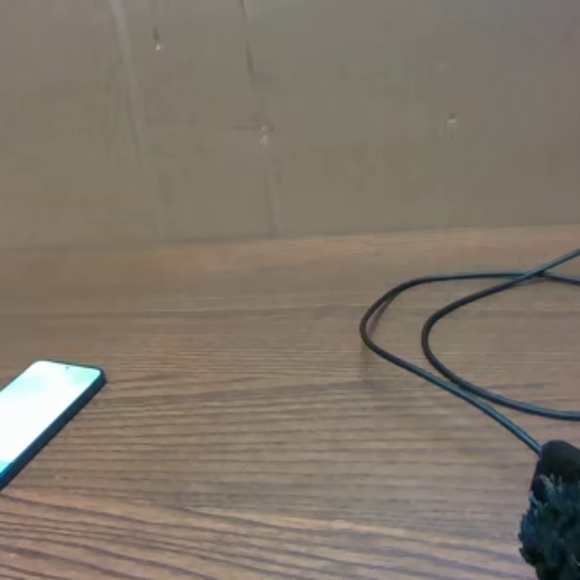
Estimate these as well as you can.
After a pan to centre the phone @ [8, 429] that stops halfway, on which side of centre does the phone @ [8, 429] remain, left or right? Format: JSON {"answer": "left"}
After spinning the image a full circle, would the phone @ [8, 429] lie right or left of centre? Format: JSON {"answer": "left"}
